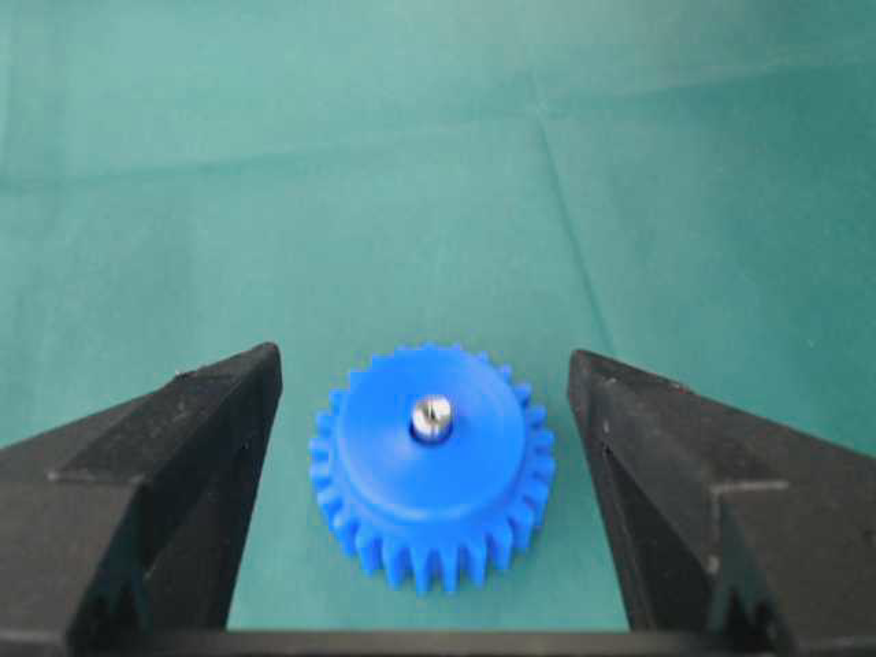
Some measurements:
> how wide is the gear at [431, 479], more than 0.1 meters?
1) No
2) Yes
1) No
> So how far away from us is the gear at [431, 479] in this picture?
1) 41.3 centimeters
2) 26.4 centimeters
2) 26.4 centimeters
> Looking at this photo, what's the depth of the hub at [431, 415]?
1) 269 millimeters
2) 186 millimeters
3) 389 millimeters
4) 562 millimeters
1) 269 millimeters
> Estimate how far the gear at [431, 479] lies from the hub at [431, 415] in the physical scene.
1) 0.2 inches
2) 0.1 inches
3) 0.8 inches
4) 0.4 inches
3) 0.8 inches
